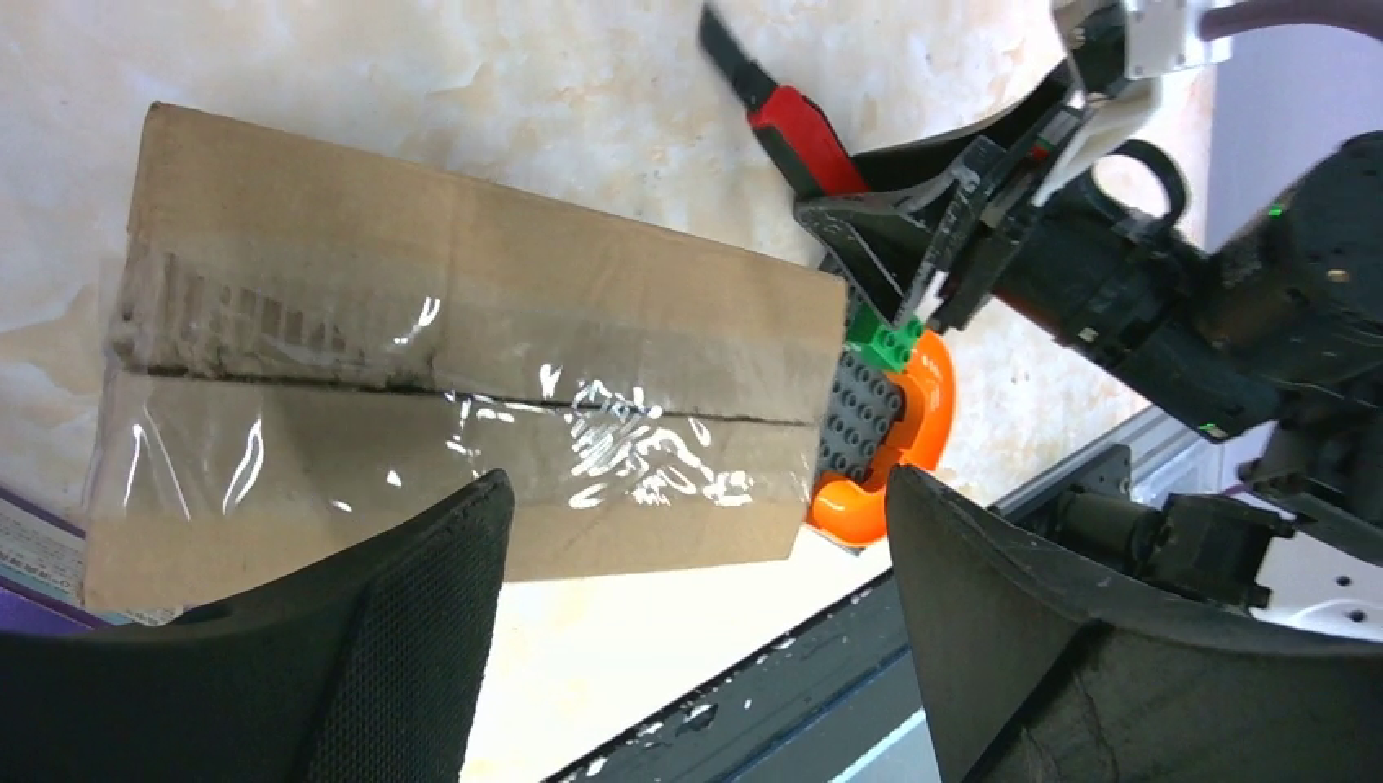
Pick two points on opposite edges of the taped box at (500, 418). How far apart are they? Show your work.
Actual size ≈ 17.2 cm
Opposite edges: (114, 354), (814, 471)
Size in pixels = √((814 - 114)² + (471 - 354)²) = 710 px
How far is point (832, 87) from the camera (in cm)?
36.2
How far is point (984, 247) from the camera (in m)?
0.271
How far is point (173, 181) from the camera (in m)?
0.123
